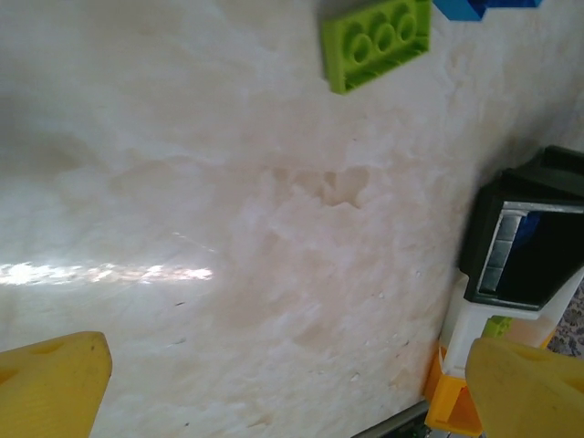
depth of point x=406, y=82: 21.0 centimeters
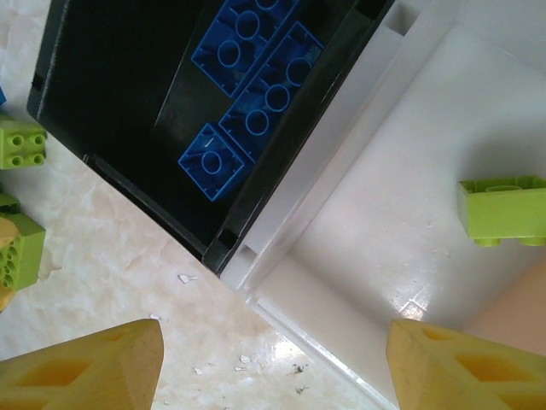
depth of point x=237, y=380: 24.8 centimeters
